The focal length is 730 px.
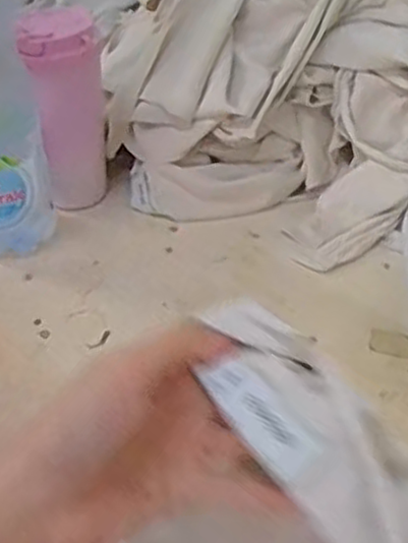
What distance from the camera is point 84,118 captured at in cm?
67.9

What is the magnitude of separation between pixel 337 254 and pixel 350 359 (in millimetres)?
113

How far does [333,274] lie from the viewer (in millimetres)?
656

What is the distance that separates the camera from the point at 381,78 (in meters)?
0.72

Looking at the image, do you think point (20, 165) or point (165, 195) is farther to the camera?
point (165, 195)

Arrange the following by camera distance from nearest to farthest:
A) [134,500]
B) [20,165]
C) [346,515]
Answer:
[346,515] → [134,500] → [20,165]

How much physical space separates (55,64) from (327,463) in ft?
1.48

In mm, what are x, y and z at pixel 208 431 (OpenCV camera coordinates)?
(1, 68, 326)

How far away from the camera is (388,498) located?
0.28m

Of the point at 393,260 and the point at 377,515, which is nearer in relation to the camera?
the point at 377,515

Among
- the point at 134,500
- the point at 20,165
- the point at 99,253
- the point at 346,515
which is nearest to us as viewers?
the point at 346,515

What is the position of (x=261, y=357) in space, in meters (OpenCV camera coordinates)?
(0.022, 0.034, 0.300)

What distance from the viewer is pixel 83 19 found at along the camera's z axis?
627mm

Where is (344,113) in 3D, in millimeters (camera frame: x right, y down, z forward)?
(134, -153, 711)

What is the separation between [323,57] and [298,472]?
541 millimetres

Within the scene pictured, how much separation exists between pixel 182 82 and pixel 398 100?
0.21m

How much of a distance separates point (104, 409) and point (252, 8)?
20.83 inches

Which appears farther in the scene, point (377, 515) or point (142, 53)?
point (142, 53)

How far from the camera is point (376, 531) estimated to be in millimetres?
277

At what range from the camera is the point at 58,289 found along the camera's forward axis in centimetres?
65.4

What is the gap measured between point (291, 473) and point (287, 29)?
0.53 metres

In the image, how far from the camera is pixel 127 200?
733 mm

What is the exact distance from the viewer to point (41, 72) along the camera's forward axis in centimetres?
61.5
